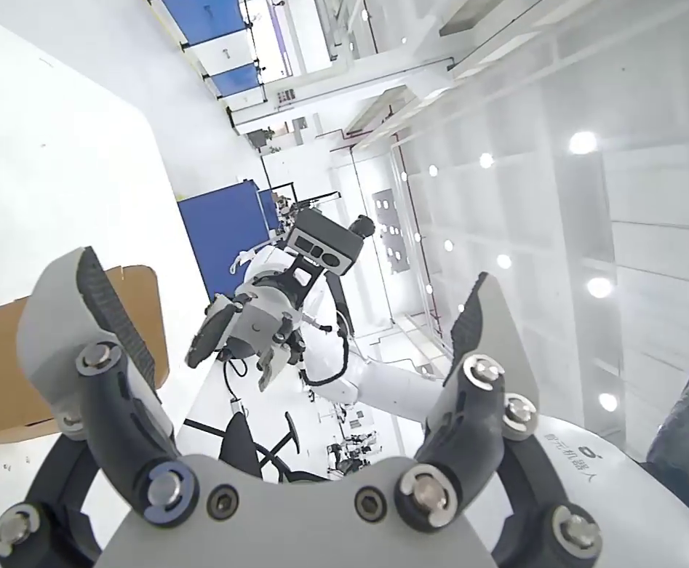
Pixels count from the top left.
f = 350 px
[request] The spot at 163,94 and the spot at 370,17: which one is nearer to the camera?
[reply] spot at 163,94
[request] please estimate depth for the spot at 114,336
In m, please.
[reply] 0.08
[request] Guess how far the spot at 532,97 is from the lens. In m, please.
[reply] 4.73
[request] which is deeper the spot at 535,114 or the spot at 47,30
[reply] spot at 535,114
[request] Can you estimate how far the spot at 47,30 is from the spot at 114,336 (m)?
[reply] 2.38
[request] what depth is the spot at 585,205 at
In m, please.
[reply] 4.58
